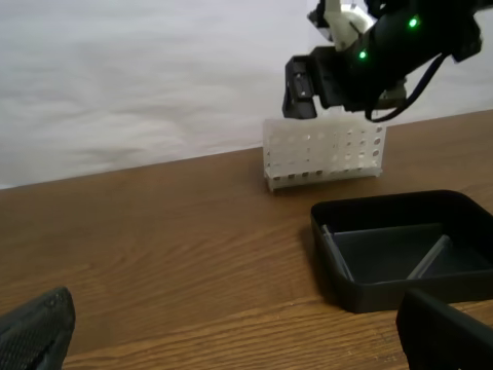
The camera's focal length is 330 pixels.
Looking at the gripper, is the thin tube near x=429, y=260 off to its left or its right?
Right.
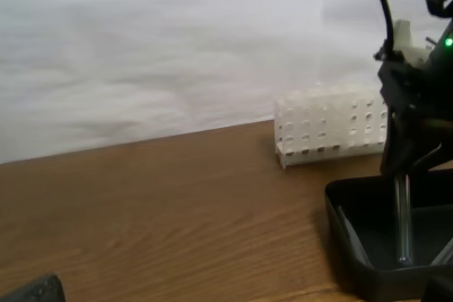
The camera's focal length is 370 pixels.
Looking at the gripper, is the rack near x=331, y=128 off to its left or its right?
Right.
